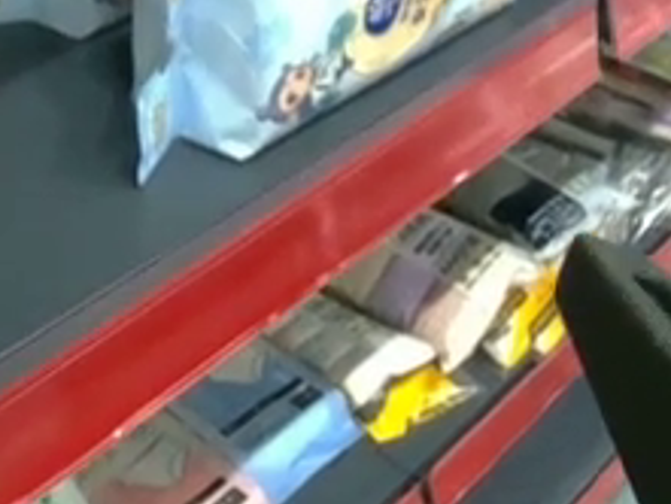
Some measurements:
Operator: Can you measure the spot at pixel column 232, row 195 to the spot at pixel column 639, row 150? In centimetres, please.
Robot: Best guess: 80 centimetres.
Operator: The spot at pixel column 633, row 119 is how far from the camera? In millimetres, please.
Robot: Its depth is about 1216 millimetres.
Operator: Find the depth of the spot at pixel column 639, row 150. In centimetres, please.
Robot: Close to 111 centimetres.
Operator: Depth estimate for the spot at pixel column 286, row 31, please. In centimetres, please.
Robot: Around 38 centimetres.
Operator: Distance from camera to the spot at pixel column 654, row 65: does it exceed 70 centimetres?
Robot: yes
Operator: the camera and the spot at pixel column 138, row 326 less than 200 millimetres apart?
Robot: no
